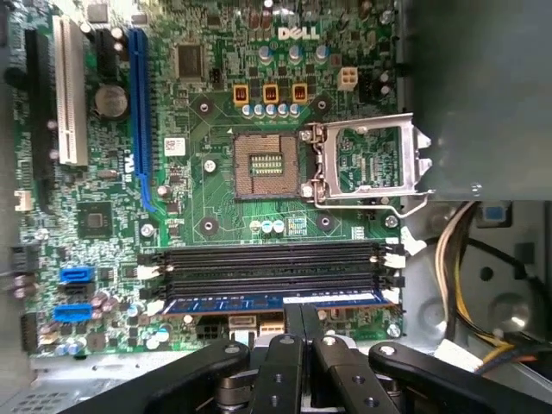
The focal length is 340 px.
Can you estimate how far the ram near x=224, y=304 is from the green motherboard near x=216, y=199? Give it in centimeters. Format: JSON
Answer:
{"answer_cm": 6.5}
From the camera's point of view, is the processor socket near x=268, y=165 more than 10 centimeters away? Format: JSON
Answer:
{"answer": true}
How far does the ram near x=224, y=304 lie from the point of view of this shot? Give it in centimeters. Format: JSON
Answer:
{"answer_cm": 20.1}
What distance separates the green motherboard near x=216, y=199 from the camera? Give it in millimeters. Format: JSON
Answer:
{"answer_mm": 217}
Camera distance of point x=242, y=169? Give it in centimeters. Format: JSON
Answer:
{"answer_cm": 21.6}
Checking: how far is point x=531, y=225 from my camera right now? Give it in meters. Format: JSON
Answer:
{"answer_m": 0.236}
